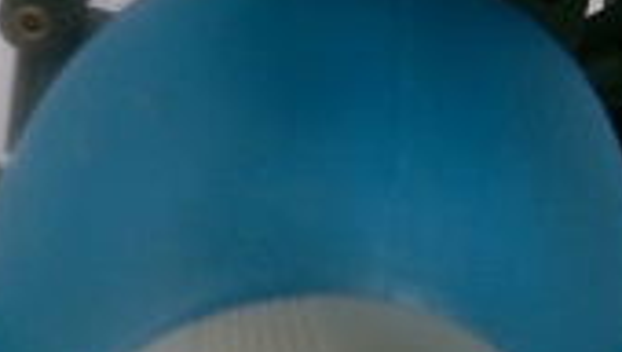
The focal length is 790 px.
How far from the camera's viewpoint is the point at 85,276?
65 mm

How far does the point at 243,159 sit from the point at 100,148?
0.013m

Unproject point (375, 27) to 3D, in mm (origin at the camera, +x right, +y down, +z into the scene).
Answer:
(5, -13, 75)

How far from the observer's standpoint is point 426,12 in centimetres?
7.8

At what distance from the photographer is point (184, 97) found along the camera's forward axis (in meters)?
0.069

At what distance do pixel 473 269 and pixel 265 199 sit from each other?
18 mm

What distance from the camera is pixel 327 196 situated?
6.6 cm

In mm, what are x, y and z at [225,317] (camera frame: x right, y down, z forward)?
(-7, 11, 60)

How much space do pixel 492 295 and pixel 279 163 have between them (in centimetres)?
2.0

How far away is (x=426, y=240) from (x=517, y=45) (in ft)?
0.083

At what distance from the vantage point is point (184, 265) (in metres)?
0.064

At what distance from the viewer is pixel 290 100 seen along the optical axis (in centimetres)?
6.9

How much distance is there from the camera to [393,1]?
77 millimetres

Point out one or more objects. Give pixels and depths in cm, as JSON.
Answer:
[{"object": "blue bottle", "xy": [312, 210], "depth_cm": 6.5}]

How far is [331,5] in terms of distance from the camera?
0.075 m
